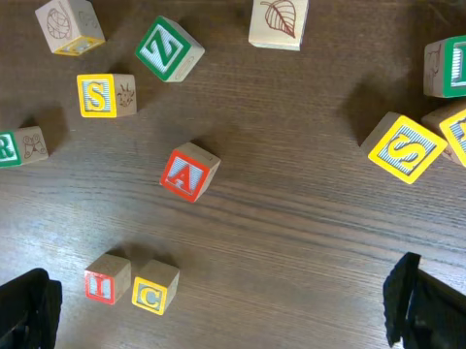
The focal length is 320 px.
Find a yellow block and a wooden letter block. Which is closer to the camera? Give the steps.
Yellow block: at (409, 146), depth ≈ 17.8 cm
Wooden letter block: at (156, 280), depth ≈ 26.3 cm
Depths: 17.8 < 26.3
Closer: yellow block
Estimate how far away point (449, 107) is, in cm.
18.1
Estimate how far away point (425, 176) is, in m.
0.21
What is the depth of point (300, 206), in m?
0.24
